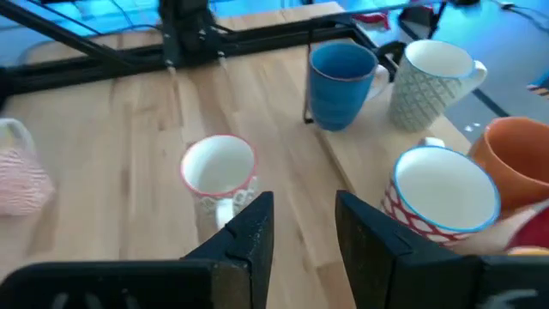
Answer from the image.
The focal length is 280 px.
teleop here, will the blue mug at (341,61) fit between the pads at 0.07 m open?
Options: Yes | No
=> No
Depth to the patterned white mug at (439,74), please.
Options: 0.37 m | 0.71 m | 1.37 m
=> 0.37 m
